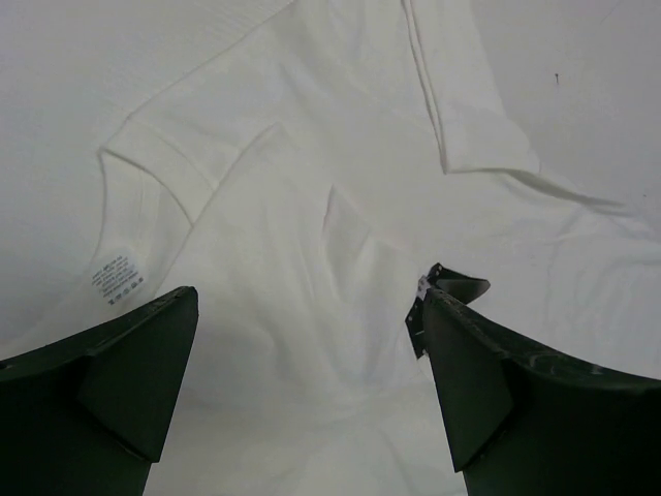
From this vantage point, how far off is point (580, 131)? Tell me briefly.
13.9 inches.
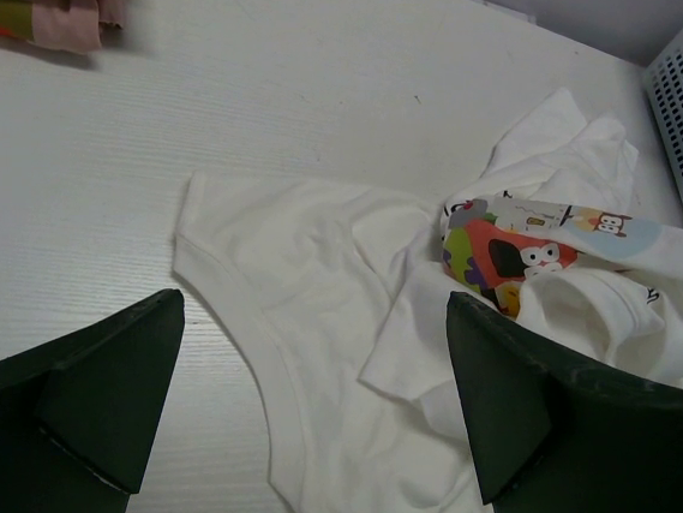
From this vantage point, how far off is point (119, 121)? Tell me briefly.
13.1 inches.
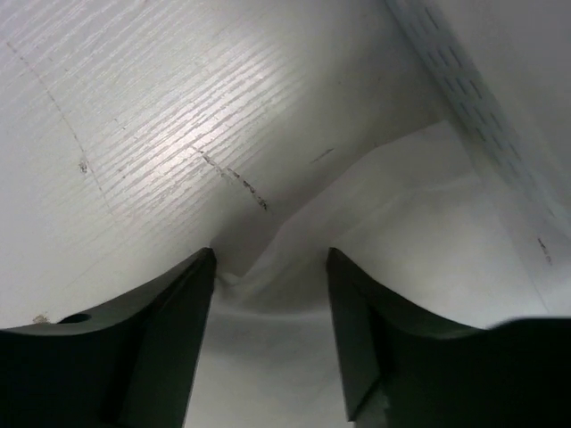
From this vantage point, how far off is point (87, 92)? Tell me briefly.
5.2 inches.
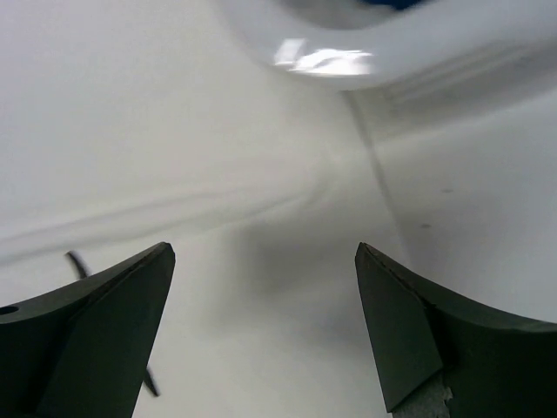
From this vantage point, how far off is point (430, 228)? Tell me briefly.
7.4 inches.
